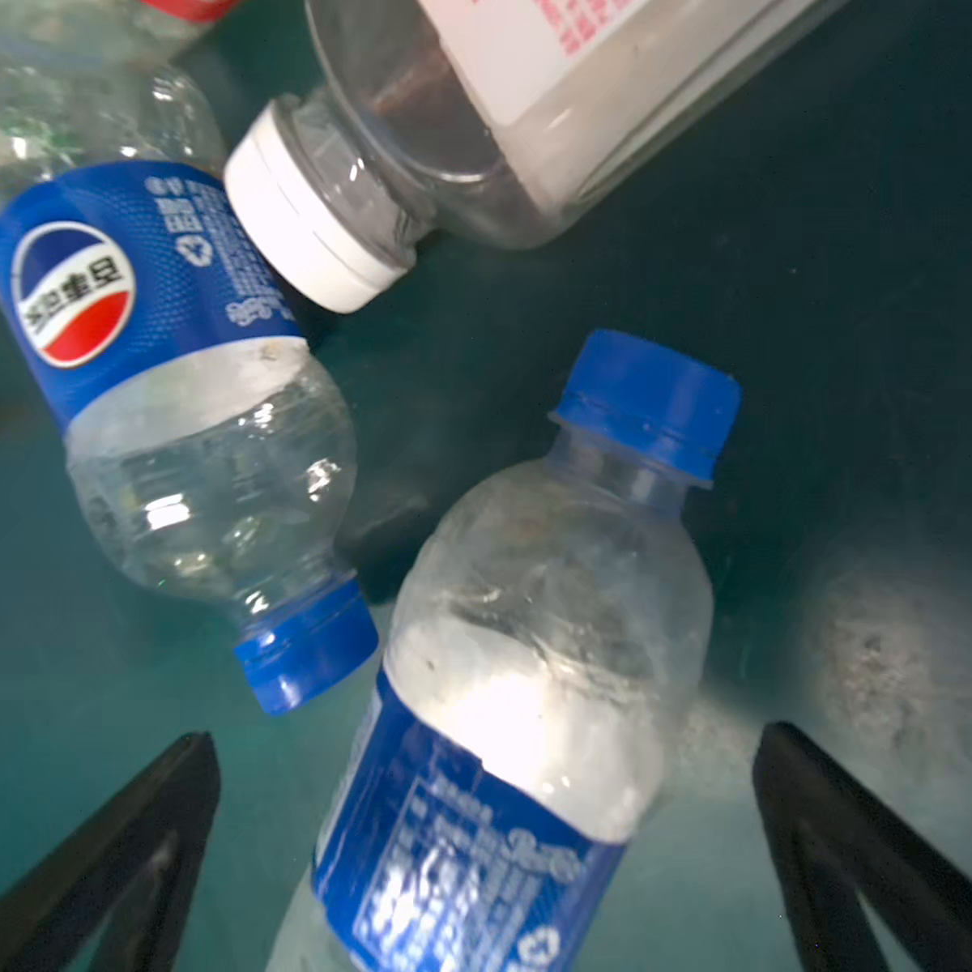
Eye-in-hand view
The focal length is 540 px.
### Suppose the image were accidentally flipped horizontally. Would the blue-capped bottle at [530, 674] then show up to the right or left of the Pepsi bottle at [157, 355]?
left

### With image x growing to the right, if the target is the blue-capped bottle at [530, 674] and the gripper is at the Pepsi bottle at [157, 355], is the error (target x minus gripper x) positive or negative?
positive

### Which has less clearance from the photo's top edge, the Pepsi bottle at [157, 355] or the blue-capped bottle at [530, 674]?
the Pepsi bottle

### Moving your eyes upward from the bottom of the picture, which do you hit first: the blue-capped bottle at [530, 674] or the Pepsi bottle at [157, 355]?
the blue-capped bottle

